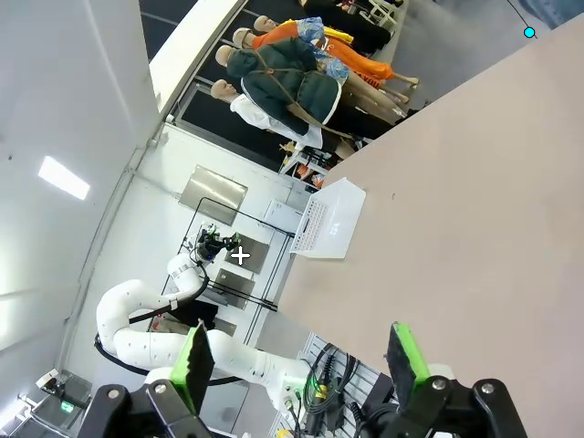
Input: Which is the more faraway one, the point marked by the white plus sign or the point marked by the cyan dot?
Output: The point marked by the white plus sign
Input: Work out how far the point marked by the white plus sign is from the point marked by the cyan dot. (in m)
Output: 3.84 meters
